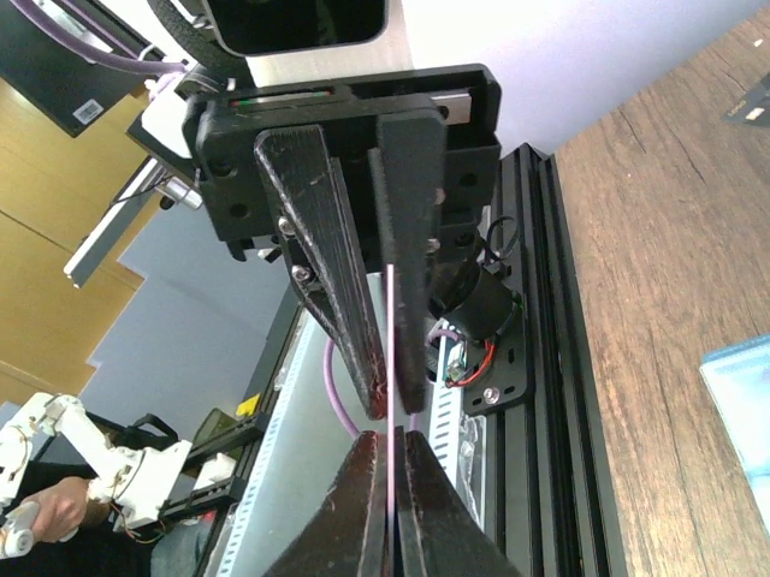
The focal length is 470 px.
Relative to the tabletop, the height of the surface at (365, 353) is 250 millimetres.
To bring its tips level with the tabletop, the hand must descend 241 millimetres.
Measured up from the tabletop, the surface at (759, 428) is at 19 millimetres.
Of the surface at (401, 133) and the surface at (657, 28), the surface at (401, 133) is higher.
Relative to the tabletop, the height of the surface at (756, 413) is 21 millimetres.
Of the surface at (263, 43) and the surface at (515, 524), the surface at (263, 43) is higher.
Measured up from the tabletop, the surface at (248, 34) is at 311 millimetres.
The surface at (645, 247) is 0 millimetres above the tabletop.
